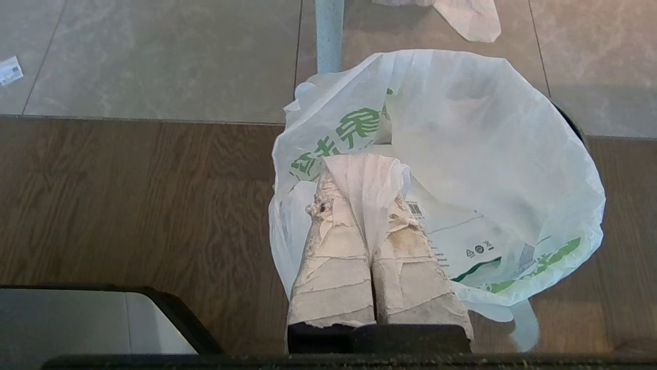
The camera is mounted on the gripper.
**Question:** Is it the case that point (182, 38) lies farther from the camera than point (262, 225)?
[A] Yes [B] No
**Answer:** [A] Yes

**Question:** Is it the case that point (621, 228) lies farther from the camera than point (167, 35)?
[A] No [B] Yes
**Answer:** [A] No

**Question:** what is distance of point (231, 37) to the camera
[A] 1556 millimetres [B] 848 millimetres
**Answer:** [B] 848 millimetres

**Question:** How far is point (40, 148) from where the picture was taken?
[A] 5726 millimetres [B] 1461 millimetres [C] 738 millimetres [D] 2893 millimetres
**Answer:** [C] 738 millimetres

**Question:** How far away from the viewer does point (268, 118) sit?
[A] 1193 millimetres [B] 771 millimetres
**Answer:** [B] 771 millimetres

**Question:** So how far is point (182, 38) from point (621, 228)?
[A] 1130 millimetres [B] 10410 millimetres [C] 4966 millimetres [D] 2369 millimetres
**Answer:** [A] 1130 millimetres

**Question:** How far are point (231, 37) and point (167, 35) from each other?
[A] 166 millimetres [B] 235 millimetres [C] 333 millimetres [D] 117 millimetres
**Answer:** [A] 166 millimetres

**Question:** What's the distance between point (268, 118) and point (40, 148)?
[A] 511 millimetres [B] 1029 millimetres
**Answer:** [A] 511 millimetres

